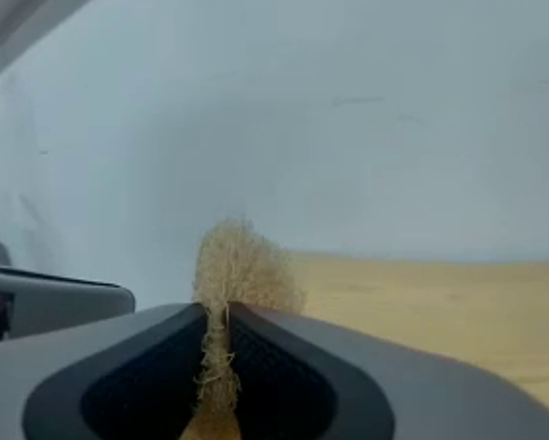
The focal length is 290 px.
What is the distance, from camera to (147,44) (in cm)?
46.1

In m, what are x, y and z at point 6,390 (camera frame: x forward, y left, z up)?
(0.045, 0.054, -0.040)

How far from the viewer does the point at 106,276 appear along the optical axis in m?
0.79

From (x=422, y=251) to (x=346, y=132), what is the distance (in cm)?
20.7

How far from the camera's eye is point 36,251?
0.98 meters

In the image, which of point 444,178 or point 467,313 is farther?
point 444,178

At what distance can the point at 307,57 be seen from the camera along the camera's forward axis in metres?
0.39

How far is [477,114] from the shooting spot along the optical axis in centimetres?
34.1

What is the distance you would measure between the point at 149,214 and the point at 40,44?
0.61 meters

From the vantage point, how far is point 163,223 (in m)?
0.61

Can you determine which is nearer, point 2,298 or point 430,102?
point 2,298

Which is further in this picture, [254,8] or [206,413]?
[254,8]

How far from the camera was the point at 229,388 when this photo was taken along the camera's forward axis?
109 millimetres

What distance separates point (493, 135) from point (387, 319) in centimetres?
26.4

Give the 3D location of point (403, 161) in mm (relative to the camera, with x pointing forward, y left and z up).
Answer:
(399, -180, 76)

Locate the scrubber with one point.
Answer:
(229,266)

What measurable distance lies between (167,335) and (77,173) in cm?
79.3

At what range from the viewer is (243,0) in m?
0.38
